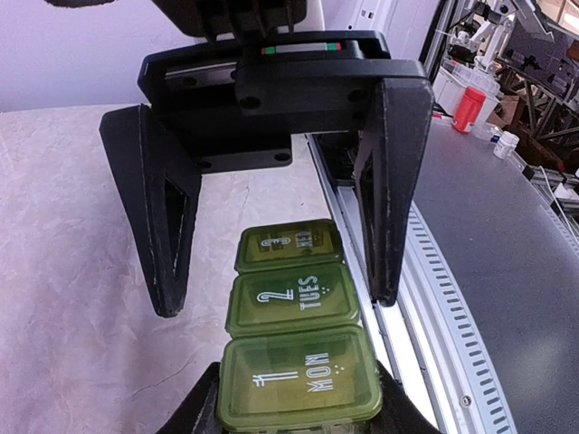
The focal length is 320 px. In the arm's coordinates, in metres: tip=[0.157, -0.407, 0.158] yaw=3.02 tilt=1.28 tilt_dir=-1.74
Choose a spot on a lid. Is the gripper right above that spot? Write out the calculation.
Lid: pixel (306, 379)
Going straight down, the gripper lands at: (294, 375)
Gap right in the picture ~ -0.001 m
Gap up in the picture ~ -0.009 m
Picture right, in the arm's axes = (cos(yaw), sin(yaw)) = (cos(3.02), sin(3.02)) = (-0.993, 0.121)
Picture up, in the arm's axes = (-sin(yaw), cos(yaw)) = (-0.121, -0.993)
Move = gap right * picture right + gap up * picture up = -0.001 * (-0.993, 0.121) + (-0.009) * (-0.121, -0.993) = (0.002, 0.009) m
Goal = tip + move = (0.157, -0.407) + (0.002, 0.009) = (0.159, -0.398) m
Distance to move = sqrt(0.002**2 + 0.009**2) = 0.009 m
Lined up (within 0.02 m)? 0.009 < 0.02, so yes
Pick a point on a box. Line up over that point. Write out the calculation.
Box: pixel (300, 243)
Going straight down, the gripper lands at: (294, 375)
Gap right in the picture ~ 0.002 m
Gap up in the picture ~ 0.044 m
Picture right, in the arm's axes = (cos(yaw), sin(yaw)) = (cos(3.02), sin(3.02)) = (-0.993, 0.121)
Picture up, in the arm's axes = (-sin(yaw), cos(yaw)) = (-0.121, -0.993)
Move = gap right * picture right + gap up * picture up = 0.002 * (-0.993, 0.121) + 0.044 * (-0.121, -0.993) = (-0.007, -0.043) m
Goal = tip + move = (0.157, -0.407) + (-0.007, -0.043) = (0.150, -0.450) m
Distance to move = sqrt((-0.007)**2 + (-0.043)**2) = 0.044 m
Already lined up (within 0.02 m)? 0.044 >= 0.02, so no
